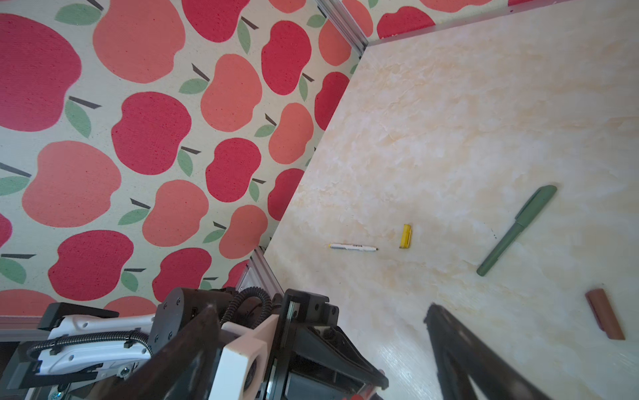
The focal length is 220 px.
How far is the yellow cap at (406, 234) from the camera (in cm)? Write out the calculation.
Actual size ≈ 4.1 cm
Opposite edges: (404, 248), (409, 224)
Size in pixels = √((409 − 404)² + (248 − 224)²) = 25 px
Distance from the camera = focal length × actual size ÷ size in pixels = 220 × 4.1 ÷ 25 = 36.1 cm
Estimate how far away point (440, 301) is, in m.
0.33
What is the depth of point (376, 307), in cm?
40.0
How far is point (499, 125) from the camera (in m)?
0.36
